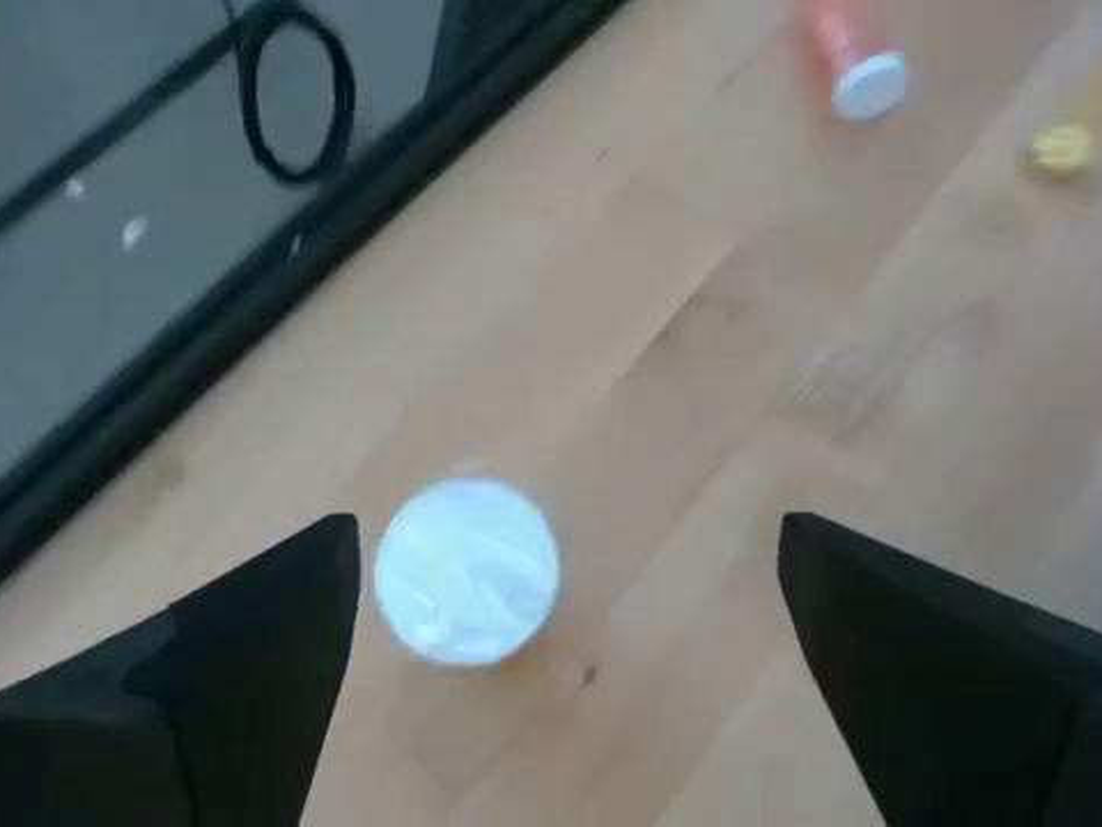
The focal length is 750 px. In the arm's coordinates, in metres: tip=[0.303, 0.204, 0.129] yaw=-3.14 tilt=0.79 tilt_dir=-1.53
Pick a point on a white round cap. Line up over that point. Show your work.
White round cap: at (467, 570)
Spot straight below the gripper: (558, 665)
Offset right in the image ≈ -0.023 m
Offset up in the image ≈ 0.013 m
Image right, in the arm's axes = (cos(yaw), sin(yaw)) = (cos(-3.14), sin(-3.14)) = (-1.000, -0.002)
Image up, in the arm's axes = (-sin(yaw), cos(yaw)) = (0.002, -1.000)
Move = offset right × image right + offset up × image up = -0.023 × (-1.000, -0.002) + 0.013 × (0.002, -1.000) = (0.023, -0.013) m
Goal = tip + move = (0.303, 0.204) + (0.023, -0.013) = (0.326, 0.191) m
Length of the move = √(0.023² + (-0.013)²) = 0.026 m
Lined up before the move (within 0.02 m)? 0.026 ≥ 0.02, so no
